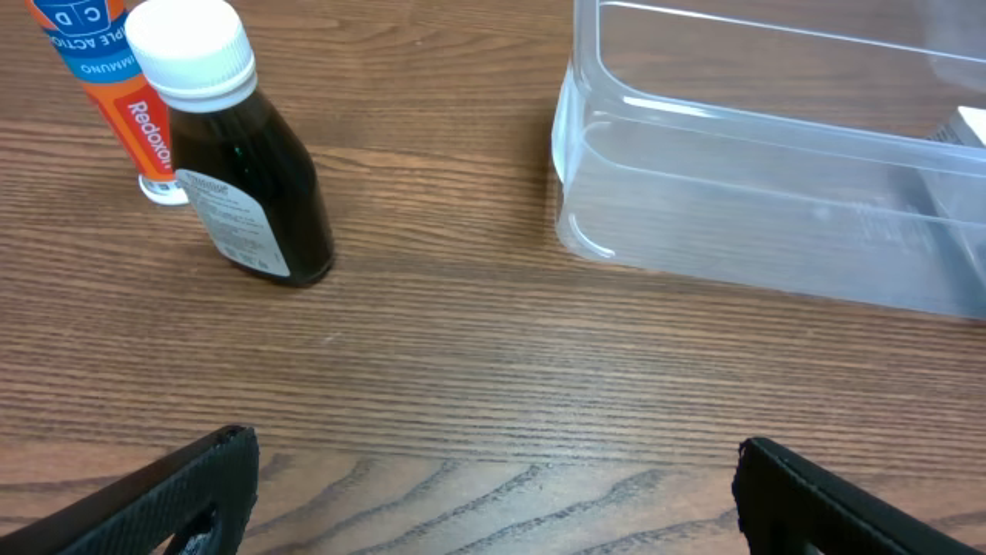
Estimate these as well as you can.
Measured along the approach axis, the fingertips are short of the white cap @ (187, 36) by 8.1 centimeters.
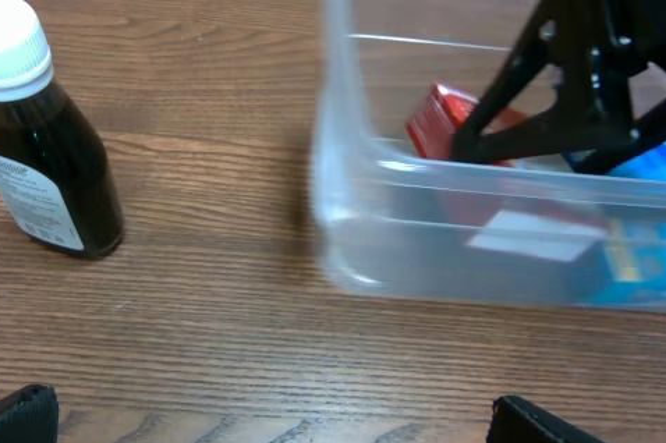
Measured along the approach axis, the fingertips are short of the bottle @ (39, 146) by 9.2 centimeters.
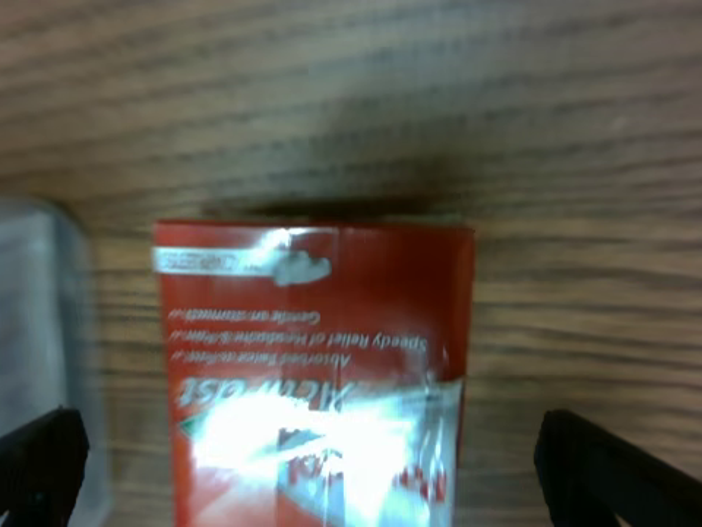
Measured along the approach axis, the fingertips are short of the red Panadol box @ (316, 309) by 0.6 centimeters.
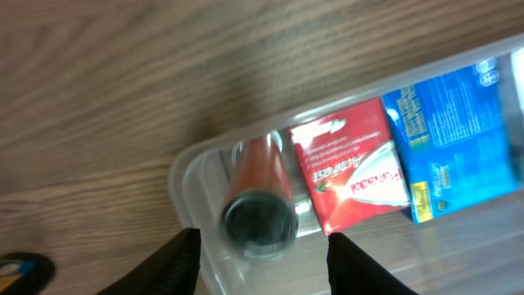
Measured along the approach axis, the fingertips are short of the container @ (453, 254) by 11.5 centimeters.
